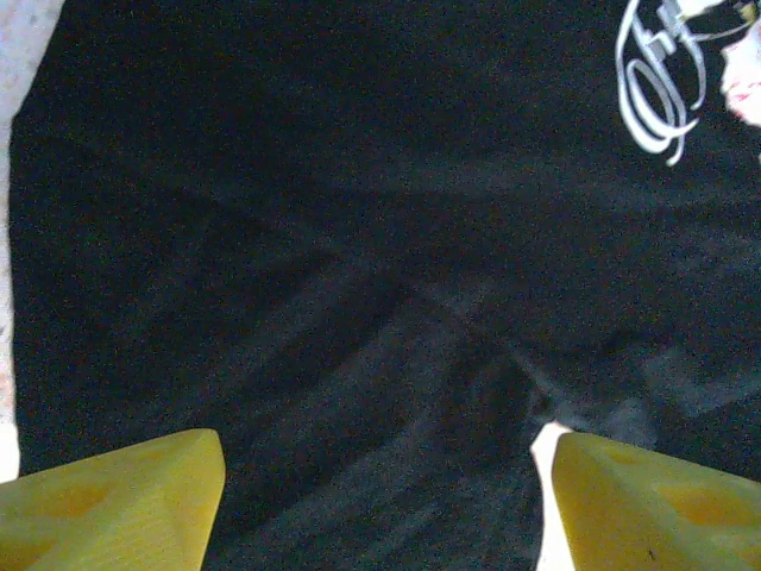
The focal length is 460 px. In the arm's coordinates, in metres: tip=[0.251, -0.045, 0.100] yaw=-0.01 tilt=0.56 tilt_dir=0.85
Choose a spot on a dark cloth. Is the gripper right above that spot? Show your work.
Dark cloth: at (357, 238)
Going straight down, the gripper lands at: (301, 365)
Offset right in the picture ≈ 0.022 m
Offset up in the picture ≈ 0.047 m
Picture right, in the arm's axes = (cos(yaw), sin(yaw)) = (cos(-0.01), sin(-0.01)) = (1.000, -0.010)
Picture up, in the arm's axes = (-sin(yaw), cos(yaw)) = (0.010, 1.000)
Move = offset right * picture right + offset up * picture up = 0.022 * (1.000, -0.010) + 0.047 * (0.010, 1.000) = (0.022, 0.047) m
Goal = tip + move = (0.251, -0.045) + (0.022, 0.047) = (0.273, 0.002) m
Length of the move = sqrt(0.022^2 + 0.047^2) = 0.052 m
Lined up (within 0.02 m)? 0.052 >= 0.02, so no
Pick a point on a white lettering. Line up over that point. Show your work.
White lettering: at (660, 83)
Going straight down, the gripper lands at: (301, 365)
Offset right in the picture ≈ 0.179 m
Offset up in the picture ≈ 0.125 m
Picture right, in the arm's axes = (cos(yaw), sin(yaw)) = (cos(-0.01), sin(-0.01)) = (1.000, -0.010)
Picture up, in the arm's axes = (-sin(yaw), cos(yaw)) = (0.010, 1.000)
Move = offset right * picture right + offset up * picture up = 0.179 * (1.000, -0.010) + 0.125 * (0.010, 1.000) = (0.180, 0.123) m
Goal = tip + move = (0.251, -0.045) + (0.180, 0.123) = (0.431, 0.078) m
Length of the move = sqrt(0.180^2 + 0.123^2) = 0.218 m
Lined up before moving (within 0.02 m)? 0.218 >= 0.02, so no
